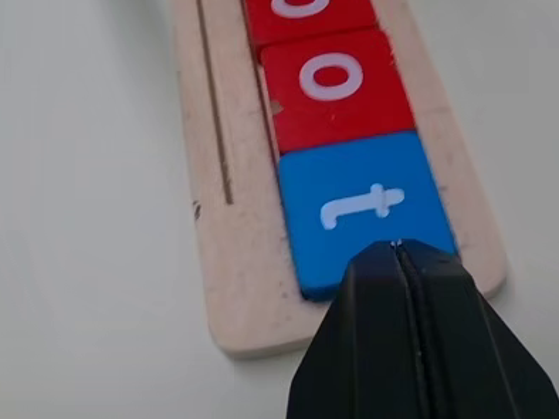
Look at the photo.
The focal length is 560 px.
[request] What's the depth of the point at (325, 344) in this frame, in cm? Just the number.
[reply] 7.5
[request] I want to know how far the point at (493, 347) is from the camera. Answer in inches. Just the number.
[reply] 2.6
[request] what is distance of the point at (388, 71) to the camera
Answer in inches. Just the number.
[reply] 5.0
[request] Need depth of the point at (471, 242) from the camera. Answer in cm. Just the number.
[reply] 10.9
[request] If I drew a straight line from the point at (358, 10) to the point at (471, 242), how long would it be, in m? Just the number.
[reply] 0.063
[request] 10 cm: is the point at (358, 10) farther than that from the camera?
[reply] Yes
